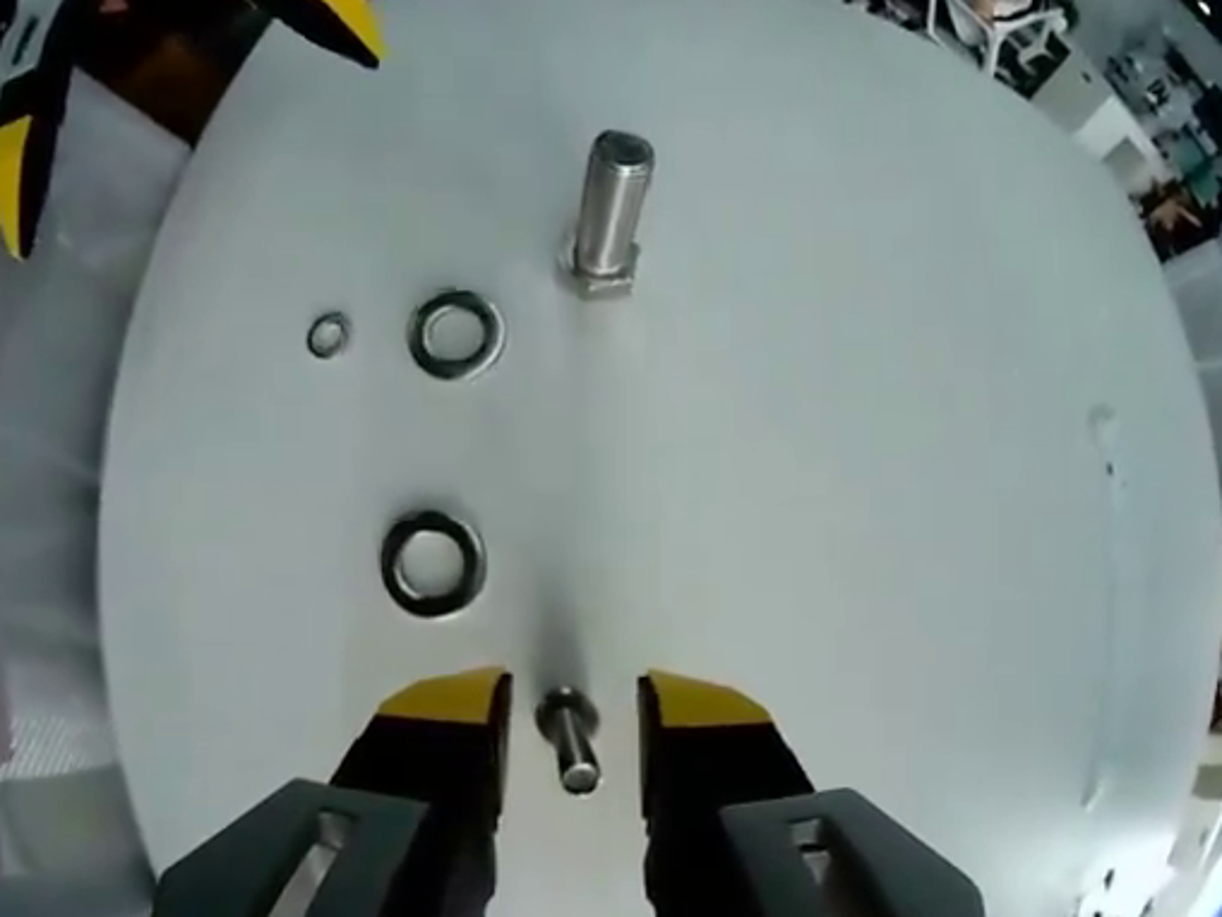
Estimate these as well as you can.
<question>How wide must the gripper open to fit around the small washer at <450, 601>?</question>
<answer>The small washer at <450, 601>: about 1.4 inches.</answer>
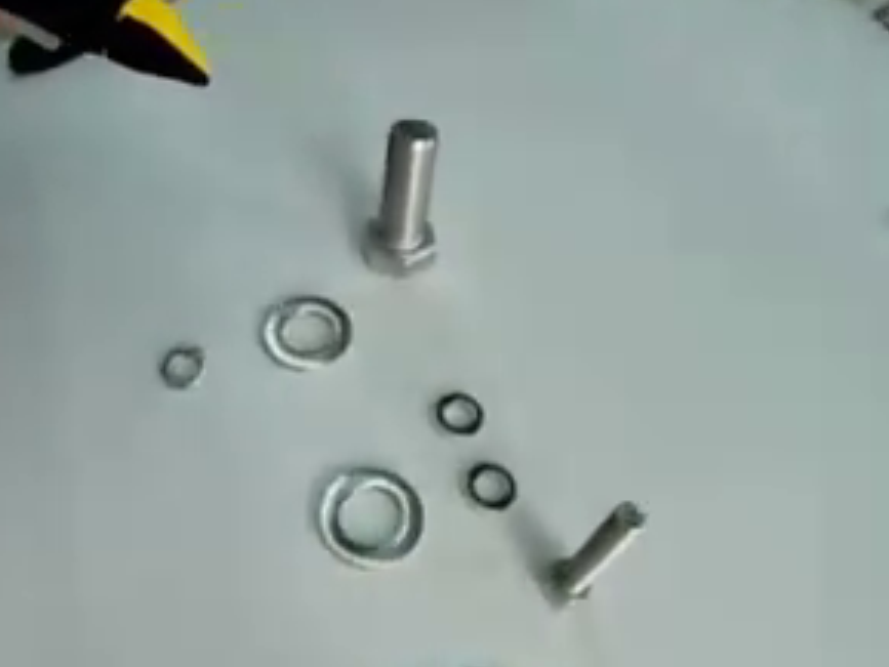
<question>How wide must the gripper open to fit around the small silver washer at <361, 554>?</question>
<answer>The small silver washer at <361, 554>: about 1.4 inches.</answer>
